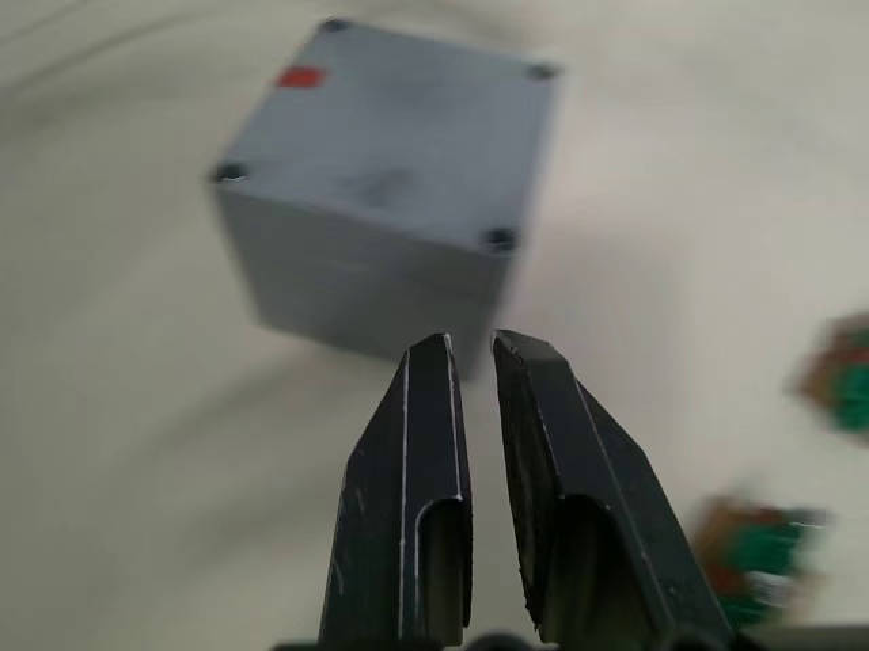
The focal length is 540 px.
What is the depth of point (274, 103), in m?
0.12
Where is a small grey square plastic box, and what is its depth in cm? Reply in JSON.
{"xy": [372, 189], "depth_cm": 11.2}
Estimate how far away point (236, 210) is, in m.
0.12
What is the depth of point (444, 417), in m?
0.07
